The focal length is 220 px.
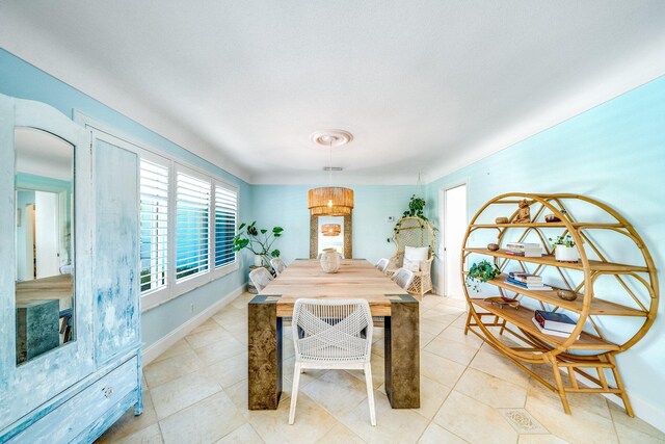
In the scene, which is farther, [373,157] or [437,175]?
[437,175]

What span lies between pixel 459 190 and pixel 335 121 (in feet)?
10.3

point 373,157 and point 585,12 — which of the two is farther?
point 373,157

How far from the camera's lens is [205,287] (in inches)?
125

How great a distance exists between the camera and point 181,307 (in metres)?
2.67

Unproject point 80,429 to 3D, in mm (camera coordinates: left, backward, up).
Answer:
(1339, -1164, -1104)

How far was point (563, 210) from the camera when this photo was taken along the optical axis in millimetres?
1971

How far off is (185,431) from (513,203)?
3599 millimetres

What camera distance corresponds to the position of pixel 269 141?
9.65ft

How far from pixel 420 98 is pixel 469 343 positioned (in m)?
2.68

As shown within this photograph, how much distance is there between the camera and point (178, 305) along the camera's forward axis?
2.63m

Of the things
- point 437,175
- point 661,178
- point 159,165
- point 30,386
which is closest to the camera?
point 30,386

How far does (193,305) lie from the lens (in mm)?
2893

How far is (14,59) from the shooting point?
4.19ft

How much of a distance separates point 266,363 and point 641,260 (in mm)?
2766

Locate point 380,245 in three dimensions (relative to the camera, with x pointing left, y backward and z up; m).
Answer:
(-1.12, -5.09, -0.55)

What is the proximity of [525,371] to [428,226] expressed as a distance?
278cm

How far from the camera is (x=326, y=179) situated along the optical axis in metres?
4.92

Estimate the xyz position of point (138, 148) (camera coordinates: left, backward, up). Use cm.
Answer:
(185, -209, 70)

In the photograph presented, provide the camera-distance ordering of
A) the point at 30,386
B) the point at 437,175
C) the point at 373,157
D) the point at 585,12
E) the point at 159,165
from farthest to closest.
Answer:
the point at 437,175 → the point at 373,157 → the point at 159,165 → the point at 585,12 → the point at 30,386

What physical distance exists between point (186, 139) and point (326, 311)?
2.71 m

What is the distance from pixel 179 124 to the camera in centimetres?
249

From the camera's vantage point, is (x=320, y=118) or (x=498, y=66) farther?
(x=320, y=118)
